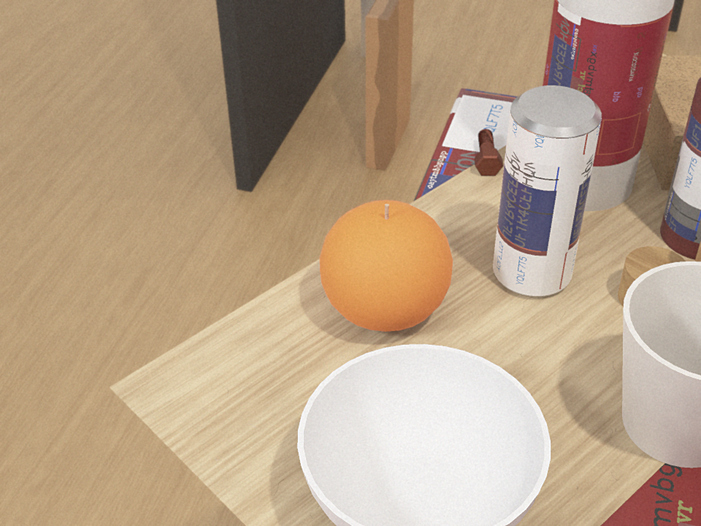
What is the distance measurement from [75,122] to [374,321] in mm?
1948

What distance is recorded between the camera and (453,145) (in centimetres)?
79.0

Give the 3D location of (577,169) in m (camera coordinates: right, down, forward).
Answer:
(0.134, -0.055, 0.589)

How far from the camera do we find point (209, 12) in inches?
110.12

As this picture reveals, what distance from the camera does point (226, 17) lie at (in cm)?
190.3

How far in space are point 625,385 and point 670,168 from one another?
0.24 meters

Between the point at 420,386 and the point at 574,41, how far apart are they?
0.825 feet

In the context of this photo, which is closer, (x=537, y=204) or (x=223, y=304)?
(x=537, y=204)

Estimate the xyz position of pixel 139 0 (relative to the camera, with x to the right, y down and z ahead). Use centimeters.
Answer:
(-60.2, -75.0, 285.4)

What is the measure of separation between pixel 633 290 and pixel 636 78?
7.13 inches

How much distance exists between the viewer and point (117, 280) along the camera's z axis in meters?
1.98

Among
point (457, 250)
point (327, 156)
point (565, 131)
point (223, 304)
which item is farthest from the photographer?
point (327, 156)

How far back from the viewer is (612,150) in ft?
2.27

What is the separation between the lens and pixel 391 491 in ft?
1.78

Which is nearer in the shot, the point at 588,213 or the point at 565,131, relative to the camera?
the point at 565,131

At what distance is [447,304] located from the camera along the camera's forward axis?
656mm

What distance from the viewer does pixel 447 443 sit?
22.17 inches
